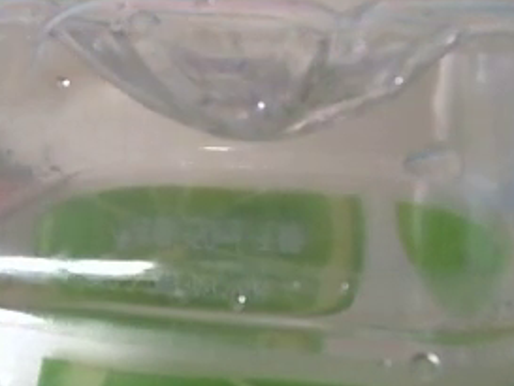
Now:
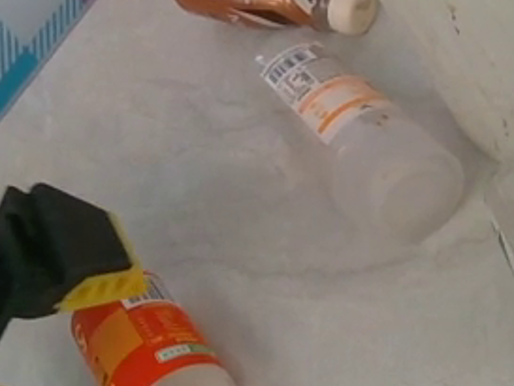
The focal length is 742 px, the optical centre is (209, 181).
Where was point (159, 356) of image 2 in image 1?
out of view
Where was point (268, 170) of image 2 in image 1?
out of view
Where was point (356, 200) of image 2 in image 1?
out of view
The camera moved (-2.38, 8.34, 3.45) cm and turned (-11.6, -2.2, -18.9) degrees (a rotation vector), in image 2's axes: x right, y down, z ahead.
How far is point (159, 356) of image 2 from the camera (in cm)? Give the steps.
In image 1: out of view, so can't triangulate
Depth by eye ≈ 34.9 cm
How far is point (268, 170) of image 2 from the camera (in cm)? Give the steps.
In image 1: out of view, so can't triangulate
Depth by eye ≈ 47.1 cm
